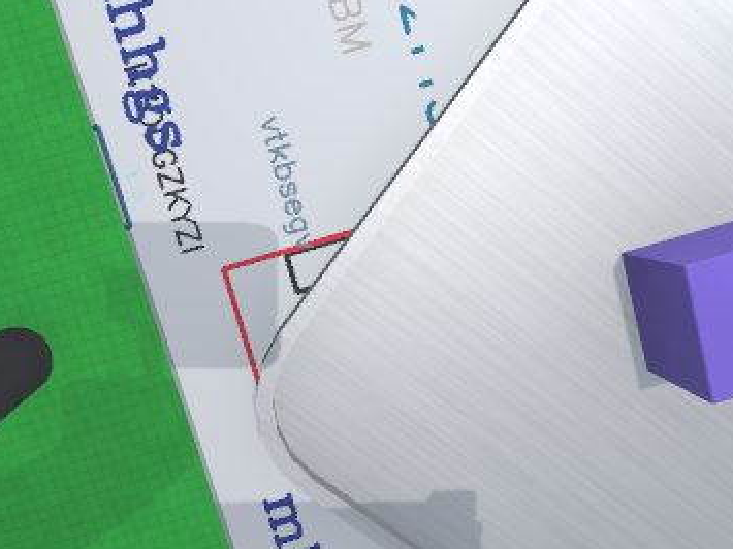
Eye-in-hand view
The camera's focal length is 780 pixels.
Relative to the camera, the tray at [529, 345] sits at a depth of 0.26 m.
Seen from the camera, pixel [230, 67] lies at a depth of 0.24 m.
The range from the camera to pixel [226, 104] is 0.25 m.
The vector from pixel [226, 104] to the tray at [529, 345] has a length of 0.13 m.
Pixel [442, 277] sits 0.26 m from the camera.
